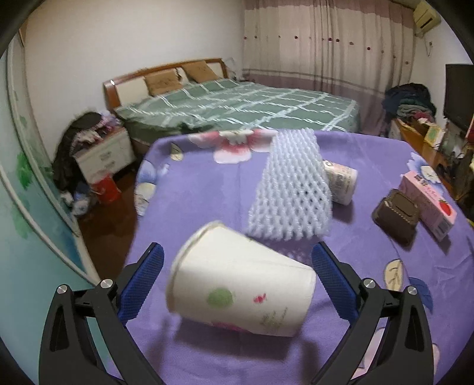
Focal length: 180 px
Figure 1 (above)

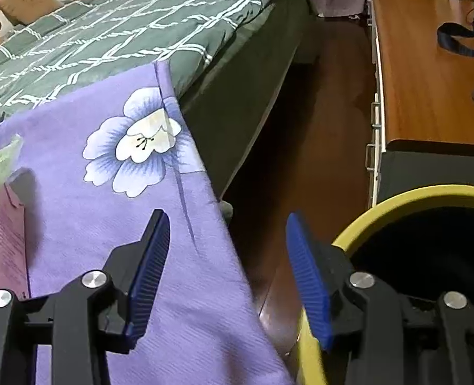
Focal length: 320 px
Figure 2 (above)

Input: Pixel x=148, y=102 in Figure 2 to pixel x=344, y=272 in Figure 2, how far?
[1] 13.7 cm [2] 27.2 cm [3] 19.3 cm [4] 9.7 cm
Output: 2
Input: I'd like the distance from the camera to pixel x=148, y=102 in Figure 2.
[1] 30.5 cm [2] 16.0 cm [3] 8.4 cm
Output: 1
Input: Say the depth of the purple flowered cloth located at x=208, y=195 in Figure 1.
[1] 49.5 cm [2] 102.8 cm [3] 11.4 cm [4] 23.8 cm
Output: 4
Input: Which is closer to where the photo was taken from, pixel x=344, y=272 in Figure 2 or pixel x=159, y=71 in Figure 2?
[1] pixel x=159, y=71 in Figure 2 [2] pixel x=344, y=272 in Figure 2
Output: 2
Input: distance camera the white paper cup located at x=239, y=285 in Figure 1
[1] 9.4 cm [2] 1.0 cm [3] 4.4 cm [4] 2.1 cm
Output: 1
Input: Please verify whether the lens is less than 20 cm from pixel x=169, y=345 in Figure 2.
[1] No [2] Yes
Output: 2
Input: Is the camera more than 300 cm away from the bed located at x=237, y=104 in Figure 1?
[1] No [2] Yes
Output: 1
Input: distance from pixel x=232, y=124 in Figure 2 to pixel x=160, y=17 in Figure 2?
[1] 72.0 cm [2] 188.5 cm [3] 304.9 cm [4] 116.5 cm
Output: 1
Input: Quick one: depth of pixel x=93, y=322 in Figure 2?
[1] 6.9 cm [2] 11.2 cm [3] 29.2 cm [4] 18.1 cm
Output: 1
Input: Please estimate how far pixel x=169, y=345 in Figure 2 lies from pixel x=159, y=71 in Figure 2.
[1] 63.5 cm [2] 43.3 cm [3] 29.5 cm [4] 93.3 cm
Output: 3
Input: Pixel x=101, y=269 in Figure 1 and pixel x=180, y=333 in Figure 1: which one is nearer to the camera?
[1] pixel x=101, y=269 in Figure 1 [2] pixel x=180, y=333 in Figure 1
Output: 2
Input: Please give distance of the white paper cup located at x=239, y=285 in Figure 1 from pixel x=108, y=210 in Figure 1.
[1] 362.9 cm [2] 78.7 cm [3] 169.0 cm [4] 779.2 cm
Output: 3
